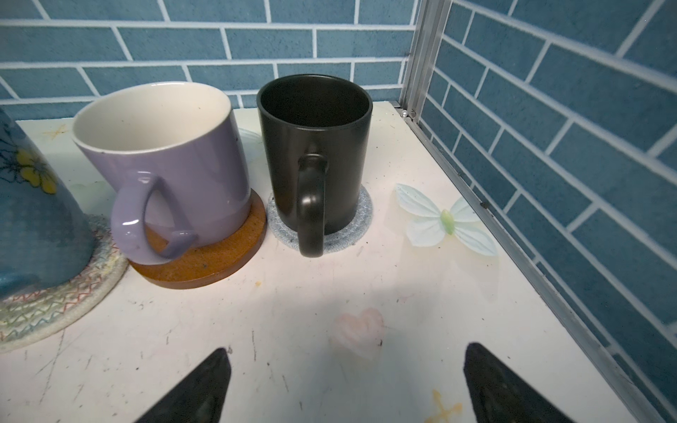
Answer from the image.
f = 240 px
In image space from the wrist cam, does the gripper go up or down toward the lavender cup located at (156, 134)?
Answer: The answer is up.
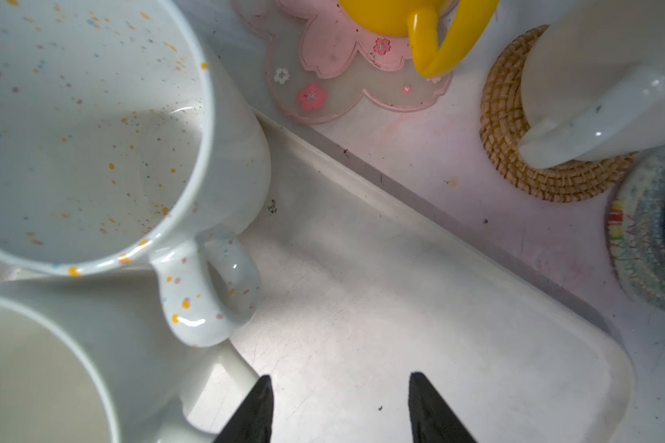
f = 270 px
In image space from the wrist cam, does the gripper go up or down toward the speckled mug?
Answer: The answer is up.
